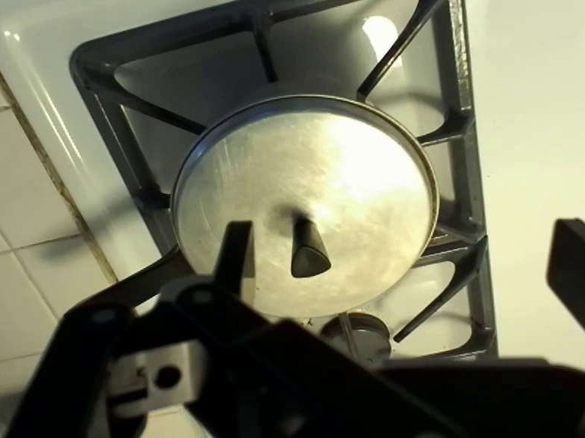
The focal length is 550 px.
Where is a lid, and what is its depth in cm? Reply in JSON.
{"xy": [309, 166], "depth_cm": 30.5}
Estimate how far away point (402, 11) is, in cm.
37.3
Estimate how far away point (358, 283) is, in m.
0.35
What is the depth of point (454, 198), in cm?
44.8
